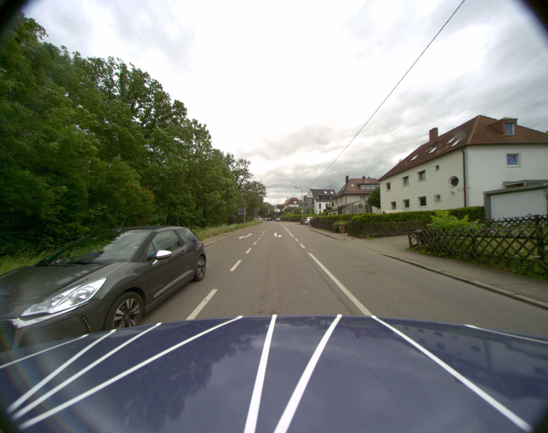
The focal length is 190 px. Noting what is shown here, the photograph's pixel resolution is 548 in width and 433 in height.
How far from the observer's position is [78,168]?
38.5 ft

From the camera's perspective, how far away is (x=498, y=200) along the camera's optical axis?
41.6 feet

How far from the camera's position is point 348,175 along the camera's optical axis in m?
47.9

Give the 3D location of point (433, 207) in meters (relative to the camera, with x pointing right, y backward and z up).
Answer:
(16.12, -19.65, 1.09)

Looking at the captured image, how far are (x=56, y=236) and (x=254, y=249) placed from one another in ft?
32.6

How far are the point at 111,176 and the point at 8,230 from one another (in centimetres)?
516

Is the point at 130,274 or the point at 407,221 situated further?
the point at 407,221

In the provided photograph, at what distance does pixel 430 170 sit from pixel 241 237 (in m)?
20.3

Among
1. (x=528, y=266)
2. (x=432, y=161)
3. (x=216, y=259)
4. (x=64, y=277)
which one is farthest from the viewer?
(x=432, y=161)

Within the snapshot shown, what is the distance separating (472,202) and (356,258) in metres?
15.5

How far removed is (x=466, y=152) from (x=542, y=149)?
20.2 ft

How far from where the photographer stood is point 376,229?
13233 millimetres

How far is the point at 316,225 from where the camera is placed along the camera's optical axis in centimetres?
2876

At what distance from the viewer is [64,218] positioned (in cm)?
1014

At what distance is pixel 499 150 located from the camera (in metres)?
16.0

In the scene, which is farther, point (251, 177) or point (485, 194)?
point (251, 177)

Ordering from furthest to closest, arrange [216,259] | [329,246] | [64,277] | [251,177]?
[251,177] → [329,246] → [216,259] → [64,277]

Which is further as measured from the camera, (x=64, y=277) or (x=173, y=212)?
(x=173, y=212)

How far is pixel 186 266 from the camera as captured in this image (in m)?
4.18

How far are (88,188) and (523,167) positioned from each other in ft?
103

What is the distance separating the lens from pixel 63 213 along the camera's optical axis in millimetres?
9806

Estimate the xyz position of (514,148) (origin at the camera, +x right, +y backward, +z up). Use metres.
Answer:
(19.81, -15.93, 5.76)

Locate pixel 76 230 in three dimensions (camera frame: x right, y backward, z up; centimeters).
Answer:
(-1141, -1107, -71)
